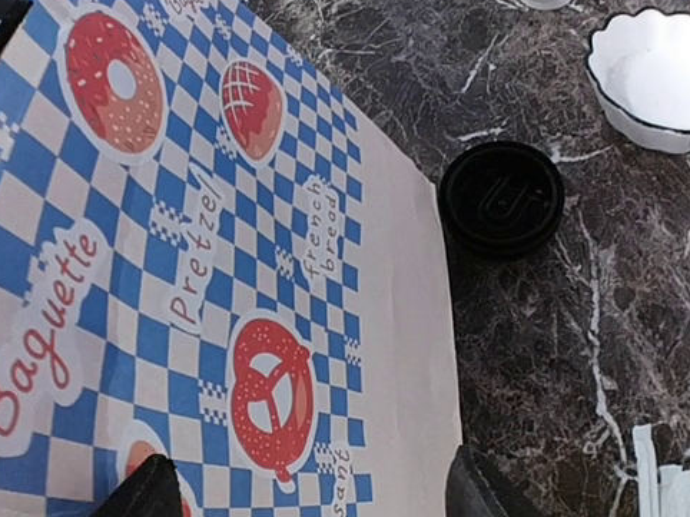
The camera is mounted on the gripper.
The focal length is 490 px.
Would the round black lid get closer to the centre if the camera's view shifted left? No.
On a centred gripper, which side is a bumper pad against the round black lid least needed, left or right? Left.
